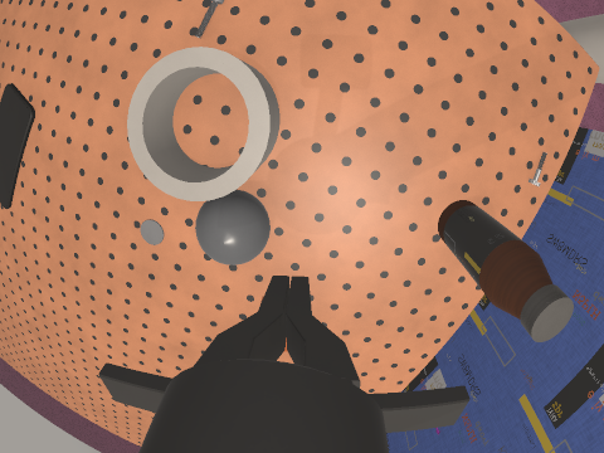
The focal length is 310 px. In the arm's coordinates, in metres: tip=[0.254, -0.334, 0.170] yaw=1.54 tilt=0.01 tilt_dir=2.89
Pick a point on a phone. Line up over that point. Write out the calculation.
Phone: pixel (8, 144)
Where the gripper would land: (304, 200)
Gap right in the picture ≈ -0.340 m
Gap up in the picture ≈ 0.070 m
Picture right, in the arm's axes = (cos(yaw), sin(yaw)) = (cos(1.54), sin(1.54)) = (0.031, 1.000)
Picture up, in the arm's axes = (-sin(yaw), cos(yaw)) = (-1.000, 0.031)
Move = gap right · picture right + gap up · picture up = -0.340 · (0.031, 1.000) + 0.070 · (-1.000, 0.031) = (-0.081, -0.338) m
Target = tip + move = (0.254, -0.334) + (-0.081, -0.338) = (0.173, -0.672) m
Distance to move = √((-0.081)² + (-0.338)²) = 0.348 m
Already lined up (within 0.02 m)? 0.348 ≥ 0.02, so no
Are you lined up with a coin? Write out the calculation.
Coin: pixel (151, 232)
Where the gripper would land: (304, 200)
Gap right in the picture ≈ -0.142 m
Gap up in the picture ≈ -0.032 m
Picture right, in the arm's axes = (cos(yaw), sin(yaw)) = (cos(1.54), sin(1.54)) = (0.031, 1.000)
Picture up, in the arm's axes = (-sin(yaw), cos(yaw)) = (-1.000, 0.031)
Move = gap right · picture right + gap up · picture up = -0.142 · (0.031, 1.000) + (-0.032) · (-1.000, 0.031) = (0.028, -0.143) m
Target = tip + move = (0.254, -0.334) + (0.028, -0.143) = (0.282, -0.477) m
Distance to move = √(0.028² + (-0.143)²) = 0.146 m
Lined up (within 0.02 m)? 0.146 ≥ 0.02, so no
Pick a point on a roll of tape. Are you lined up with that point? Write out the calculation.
Roll of tape: pixel (161, 137)
Where the gripper would land: (304, 200)
Gap right in the picture ≈ -0.108 m
Gap up in the picture ≈ 0.055 m
Picture right, in the arm's axes = (cos(yaw), sin(yaw)) = (cos(1.54), sin(1.54)) = (0.031, 1.000)
Picture up, in the arm's axes = (-sin(yaw), cos(yaw)) = (-1.000, 0.031)
Move = gap right · picture right + gap up · picture up = -0.108 · (0.031, 1.000) + 0.055 · (-1.000, 0.031) = (-0.058, -0.106) m
Target = tip + move = (0.254, -0.334) + (-0.058, -0.106) = (0.196, -0.440) m
Distance to move = √((-0.058)² + (-0.106)²) = 0.121 m
Lined up (within 0.02 m)? 0.121 ≥ 0.02, so no
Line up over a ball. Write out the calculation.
Ball: pixel (233, 228)
Where the gripper would land: (304, 200)
Gap right in the picture ≈ -0.045 m
Gap up in the picture ≈ -0.003 m
Picture right, in the arm's axes = (cos(yaw), sin(yaw)) = (cos(1.54), sin(1.54)) = (0.031, 1.000)
Picture up, in the arm's axes = (-sin(yaw), cos(yaw)) = (-1.000, 0.031)
Move = gap right · picture right + gap up · picture up = -0.045 · (0.031, 1.000) + (-0.003) · (-1.000, 0.031) = (0.002, -0.045) m
Target = tip + move = (0.254, -0.334) + (0.002, -0.045) = (0.256, -0.379) m
Distance to move = √(0.002² + (-0.045)²) = 0.045 m
Already lined up (within 0.02 m)? 0.045 ≥ 0.02, so no
